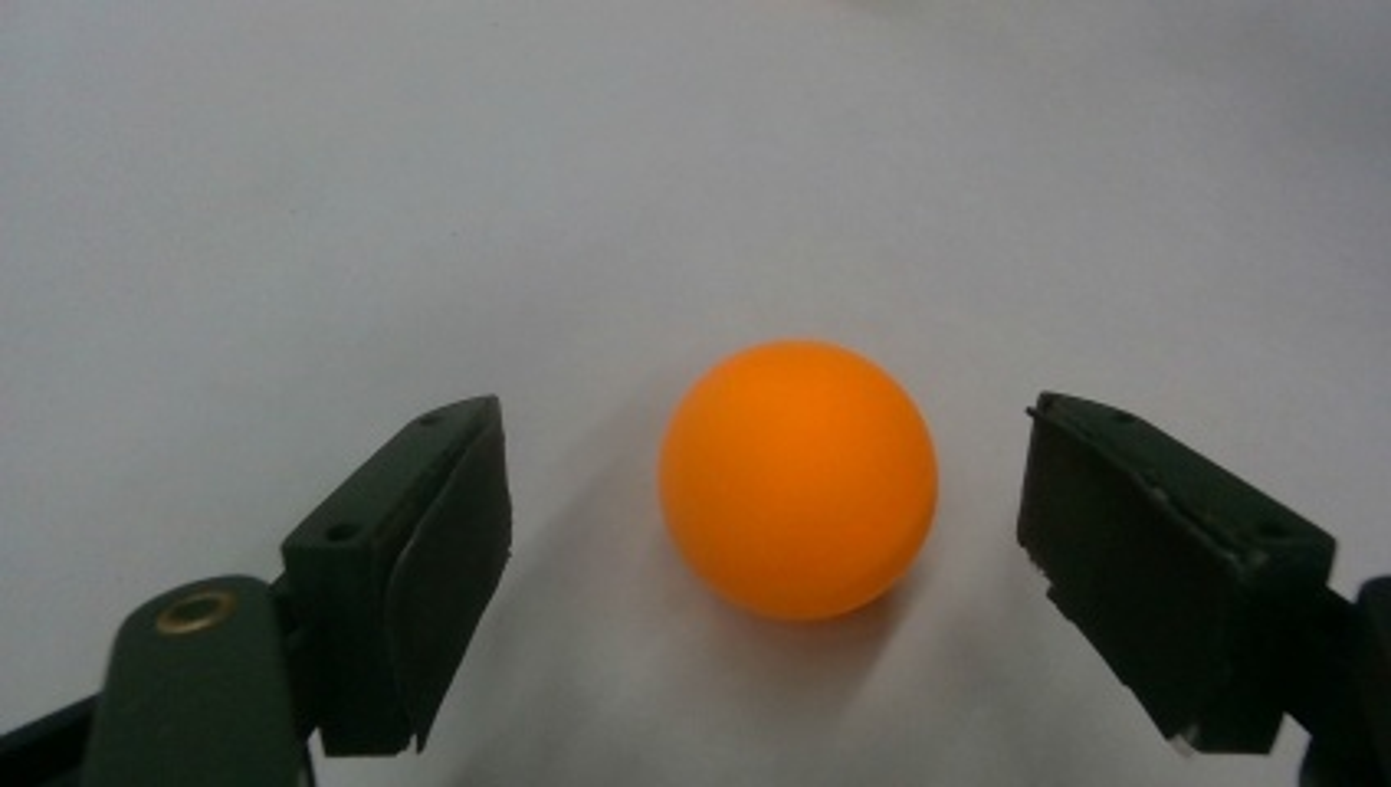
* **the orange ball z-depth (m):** 0.088
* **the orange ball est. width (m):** 0.037
